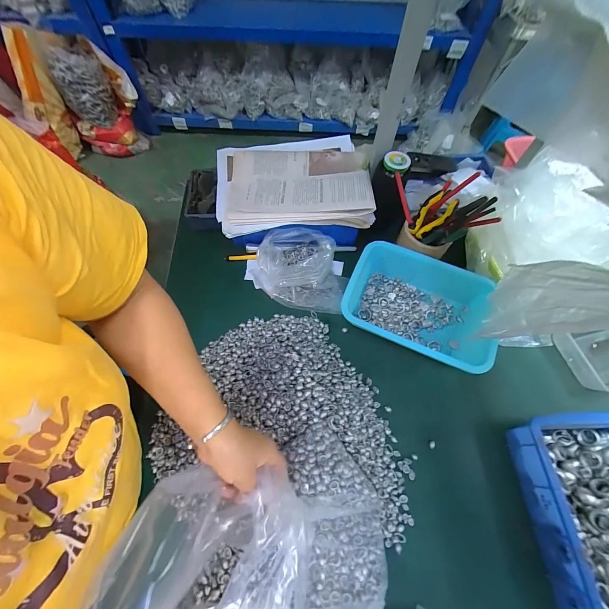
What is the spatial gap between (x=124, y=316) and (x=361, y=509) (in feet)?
1.214

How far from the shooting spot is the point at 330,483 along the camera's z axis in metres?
0.372

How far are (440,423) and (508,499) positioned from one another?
140mm

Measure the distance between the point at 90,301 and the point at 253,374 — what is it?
29.4cm

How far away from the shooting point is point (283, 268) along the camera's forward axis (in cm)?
56.9

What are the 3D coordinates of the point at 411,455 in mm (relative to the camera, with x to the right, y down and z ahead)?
(174, 246, 467)

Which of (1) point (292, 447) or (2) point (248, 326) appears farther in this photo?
(2) point (248, 326)

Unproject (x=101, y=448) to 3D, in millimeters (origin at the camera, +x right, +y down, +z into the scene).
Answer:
(-158, 112, 222)

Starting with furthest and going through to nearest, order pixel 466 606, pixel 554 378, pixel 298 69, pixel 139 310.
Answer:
pixel 298 69 > pixel 554 378 > pixel 466 606 > pixel 139 310

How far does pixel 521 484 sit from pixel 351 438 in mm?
286

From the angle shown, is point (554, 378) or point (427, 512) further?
point (554, 378)

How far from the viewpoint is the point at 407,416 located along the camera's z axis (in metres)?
0.496

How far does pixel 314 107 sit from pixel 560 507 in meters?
2.167

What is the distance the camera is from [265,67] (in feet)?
6.123

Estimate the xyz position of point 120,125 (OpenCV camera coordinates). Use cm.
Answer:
(-125.4, -122.0, 198.4)

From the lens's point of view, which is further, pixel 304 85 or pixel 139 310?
pixel 304 85

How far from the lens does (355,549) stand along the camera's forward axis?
14.17 inches

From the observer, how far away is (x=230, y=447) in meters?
0.311

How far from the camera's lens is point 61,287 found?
19.4 cm

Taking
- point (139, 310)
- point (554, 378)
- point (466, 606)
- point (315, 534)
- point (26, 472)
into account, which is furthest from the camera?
point (554, 378)

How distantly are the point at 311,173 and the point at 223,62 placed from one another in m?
2.095

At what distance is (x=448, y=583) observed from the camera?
39.9 centimetres

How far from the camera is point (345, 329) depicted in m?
0.563
